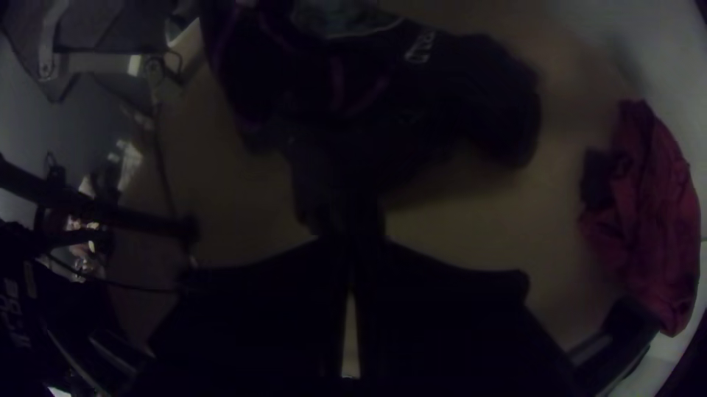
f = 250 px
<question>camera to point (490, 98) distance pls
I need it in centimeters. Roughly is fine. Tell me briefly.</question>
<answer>From the viewpoint of this photo, point (490, 98) is 24 cm away.</answer>
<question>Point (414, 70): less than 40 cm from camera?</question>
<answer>Yes</answer>
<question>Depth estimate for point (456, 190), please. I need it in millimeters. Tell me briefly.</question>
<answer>Relative to the camera, point (456, 190) sits at a depth of 261 mm.</answer>
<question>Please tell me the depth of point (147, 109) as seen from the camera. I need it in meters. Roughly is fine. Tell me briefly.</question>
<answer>The estimated depth of point (147, 109) from the camera is 0.47 m.</answer>
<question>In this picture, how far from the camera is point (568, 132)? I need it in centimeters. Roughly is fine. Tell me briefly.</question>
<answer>From the viewpoint of this photo, point (568, 132) is 24 cm away.</answer>
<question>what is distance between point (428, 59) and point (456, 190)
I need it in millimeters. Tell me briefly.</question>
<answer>The direct distance between point (428, 59) and point (456, 190) works out to 162 mm.</answer>
